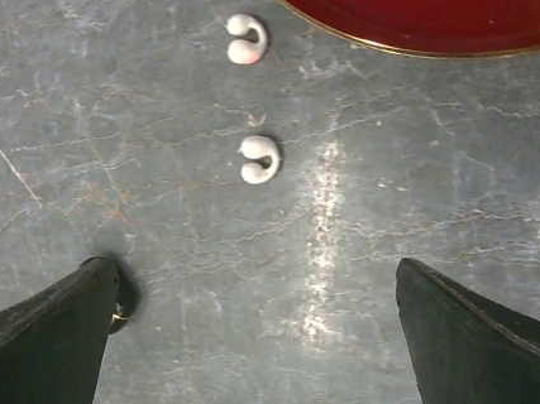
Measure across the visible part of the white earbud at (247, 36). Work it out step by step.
Real size ~ 2.7 cm
Edges: (247, 15), (247, 63)
Size in pixels = 63 - 15 = 48 px
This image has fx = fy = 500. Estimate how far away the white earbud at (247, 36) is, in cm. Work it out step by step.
Depth = focal length * real size / size in pixels = 500 * 2.7 / 48 = 28.1 cm
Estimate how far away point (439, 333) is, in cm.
11.4
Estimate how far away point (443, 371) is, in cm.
11.1
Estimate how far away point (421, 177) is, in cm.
25.4
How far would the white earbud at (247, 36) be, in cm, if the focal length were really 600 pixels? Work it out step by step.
Depth = focal length * real size / size in pixels = 600 * 2.7 / 48 = 33.8 cm
